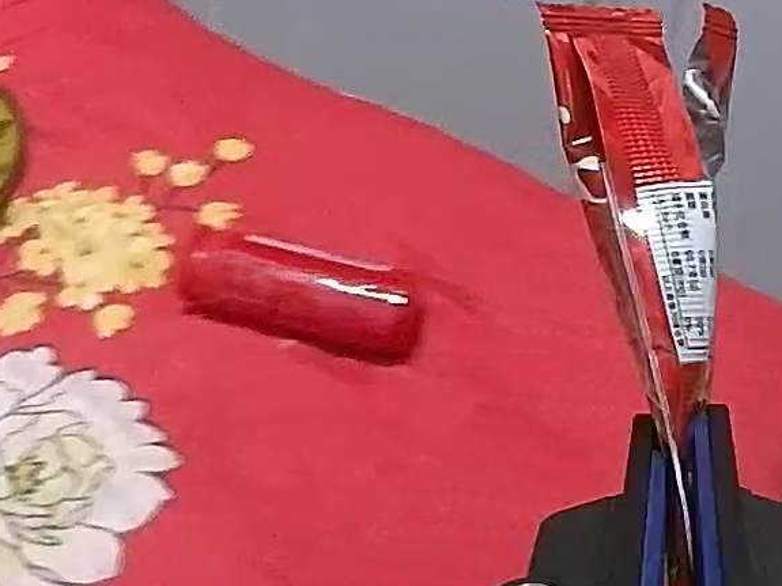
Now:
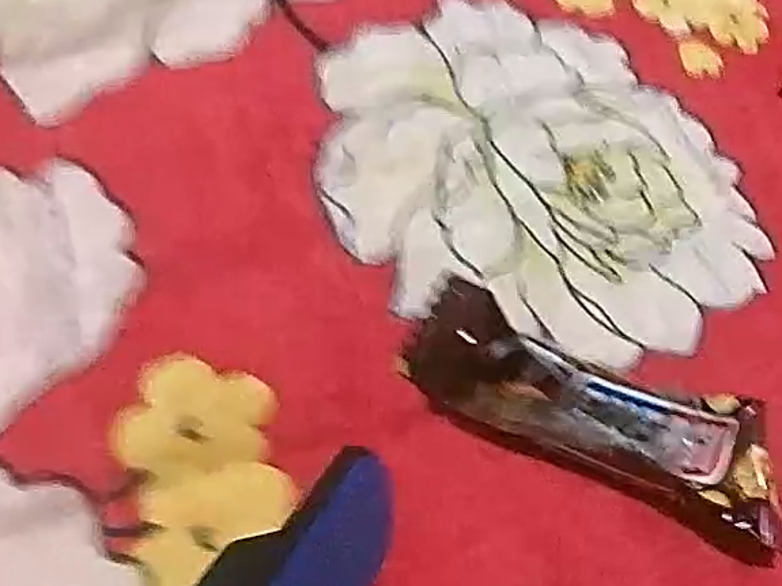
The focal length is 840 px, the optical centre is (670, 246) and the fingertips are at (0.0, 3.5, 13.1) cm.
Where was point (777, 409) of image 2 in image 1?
out of view
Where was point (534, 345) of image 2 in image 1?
out of view
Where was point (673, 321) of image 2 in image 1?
[99, 556]
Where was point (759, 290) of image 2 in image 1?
[166, 498]
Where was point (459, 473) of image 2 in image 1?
out of view
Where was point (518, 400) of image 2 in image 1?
out of view
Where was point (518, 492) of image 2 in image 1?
out of view
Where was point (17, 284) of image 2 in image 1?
out of view
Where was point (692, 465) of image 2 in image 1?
out of view
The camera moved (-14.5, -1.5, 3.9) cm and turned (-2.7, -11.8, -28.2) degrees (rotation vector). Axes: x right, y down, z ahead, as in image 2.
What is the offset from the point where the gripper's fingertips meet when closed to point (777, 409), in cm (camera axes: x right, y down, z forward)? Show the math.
Same point in image 1: out of view, so can't triangulate
Depth ≈ 18.4 cm
Right of the camera = (x − centre x) × depth ÷ focal length = (777 − 670) × 18.4 ÷ 840 = 2.3 cm
Down from the camera = (y − centre y) × depth ÷ focal length = (409 − 246) × 18.4 ÷ 840 = 3.6 cm
Offset = (right, down, depth) − fingertips = (2.3, 3.6, 18.4) − (0.0, 3.5, 13.1) = (2.3, 0.1, 5.3) cm
Between the fingers? no
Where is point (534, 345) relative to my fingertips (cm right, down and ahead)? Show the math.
Same point in image 1: out of view, so can't triangulate
Depth ≈ 14.2 cm
Right of the camera = (x − centre x) × depth ÷ focal length = (534 − 670) × 14.2 ÷ 840 = -2.3 cm
Down from the camera = (y − centre y) × depth ÷ focal length = (345 − 246) × 14.2 ÷ 840 = 1.7 cm
Offset = (right, down, depth) − fingertips = (-2.3, 1.7, 14.2) − (0.0, 3.5, 13.1) = (-2.3, -1.8, 1.1) cm
Between the fingers? no
